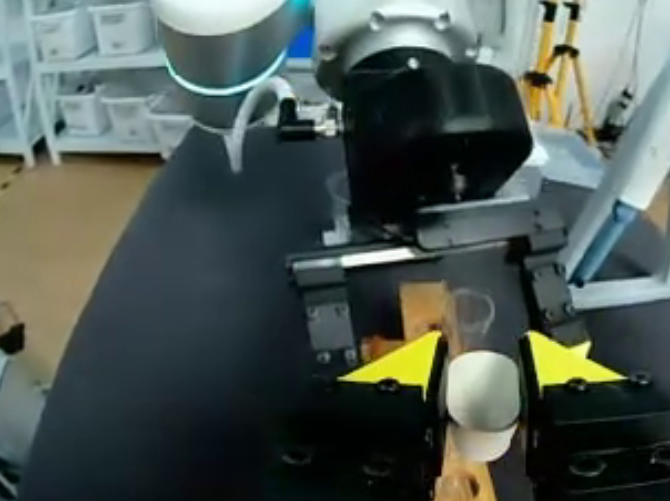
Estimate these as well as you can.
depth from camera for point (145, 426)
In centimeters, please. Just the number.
35.8
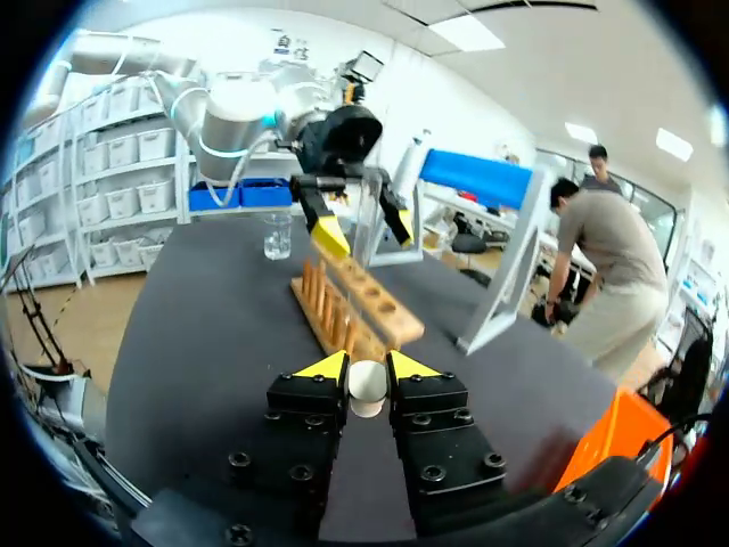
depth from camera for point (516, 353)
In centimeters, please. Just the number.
31.8
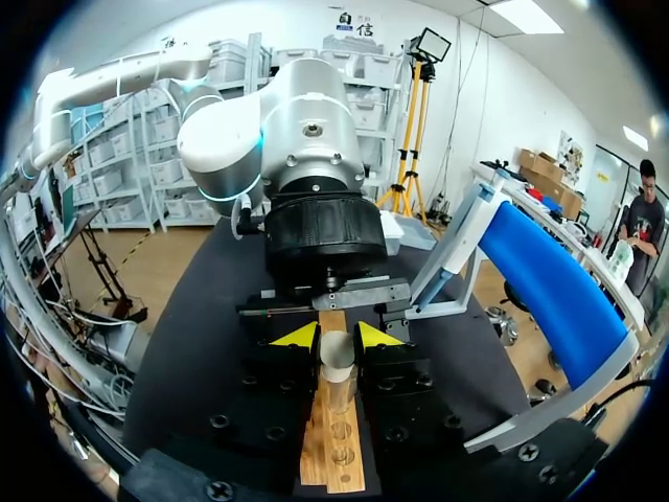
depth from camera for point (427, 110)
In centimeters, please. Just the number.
189.2
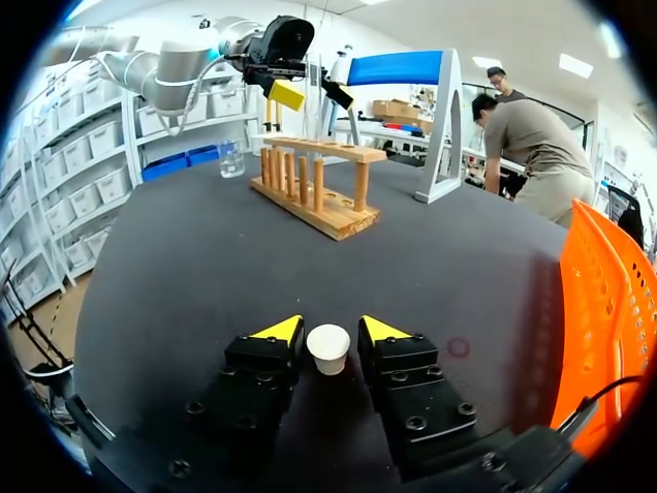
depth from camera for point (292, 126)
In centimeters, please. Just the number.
237.6
